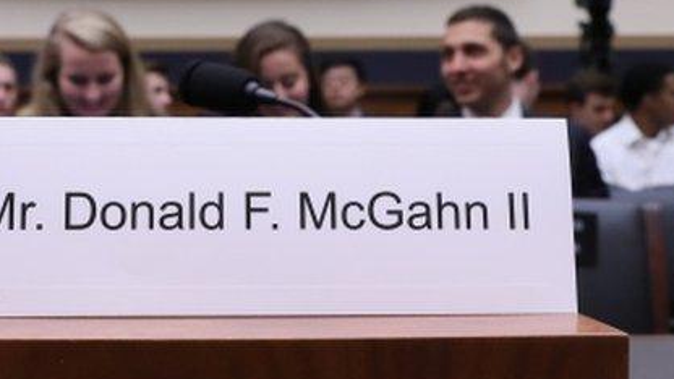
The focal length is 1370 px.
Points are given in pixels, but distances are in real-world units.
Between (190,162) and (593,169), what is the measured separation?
2.25 metres

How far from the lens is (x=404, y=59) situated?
7.13 meters

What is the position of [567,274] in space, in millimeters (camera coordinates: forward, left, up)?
(860, -140, -51)

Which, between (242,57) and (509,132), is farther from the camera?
(242,57)

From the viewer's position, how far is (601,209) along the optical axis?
2372 millimetres

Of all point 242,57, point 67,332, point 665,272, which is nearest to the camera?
point 67,332

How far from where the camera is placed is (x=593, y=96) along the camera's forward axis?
5710mm

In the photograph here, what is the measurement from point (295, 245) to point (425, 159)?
0.10m

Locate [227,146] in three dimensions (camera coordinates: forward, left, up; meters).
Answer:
(0.85, 0.07, 0.03)

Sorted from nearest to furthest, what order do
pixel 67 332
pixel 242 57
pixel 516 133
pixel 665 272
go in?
pixel 67 332, pixel 516 133, pixel 665 272, pixel 242 57

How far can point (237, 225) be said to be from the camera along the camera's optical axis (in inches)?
32.9

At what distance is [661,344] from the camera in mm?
1734

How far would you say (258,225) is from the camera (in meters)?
0.84

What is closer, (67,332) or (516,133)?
(67,332)

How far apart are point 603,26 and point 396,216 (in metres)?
5.48

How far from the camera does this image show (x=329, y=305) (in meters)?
0.83

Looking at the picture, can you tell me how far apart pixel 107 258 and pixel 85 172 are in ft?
0.18

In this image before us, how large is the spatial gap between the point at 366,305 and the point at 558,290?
0.12 meters

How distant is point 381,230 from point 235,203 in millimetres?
92

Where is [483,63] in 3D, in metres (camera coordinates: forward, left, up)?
(3.23, -0.34, 0.29)

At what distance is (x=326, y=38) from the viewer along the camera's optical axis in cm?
704

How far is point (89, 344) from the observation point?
727 mm
